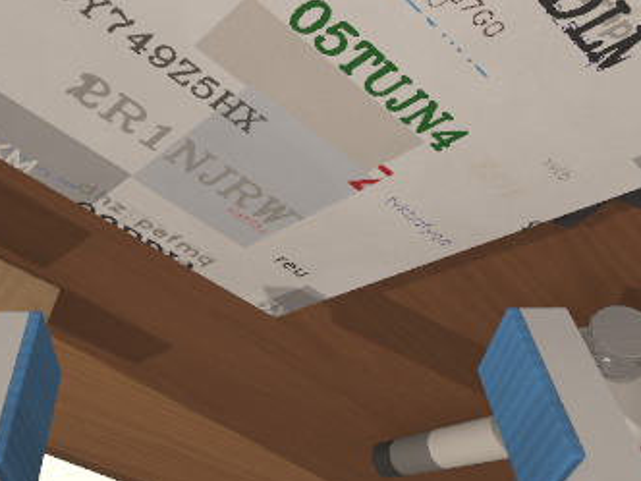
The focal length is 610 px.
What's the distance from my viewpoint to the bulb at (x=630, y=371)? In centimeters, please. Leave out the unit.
16.2
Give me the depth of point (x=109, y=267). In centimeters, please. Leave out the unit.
19.5
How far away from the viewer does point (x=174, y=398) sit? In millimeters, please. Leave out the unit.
292
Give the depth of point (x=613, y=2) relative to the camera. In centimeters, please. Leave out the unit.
9.0
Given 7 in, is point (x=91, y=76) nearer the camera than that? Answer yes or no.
Yes
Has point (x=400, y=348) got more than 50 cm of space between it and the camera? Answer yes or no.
No
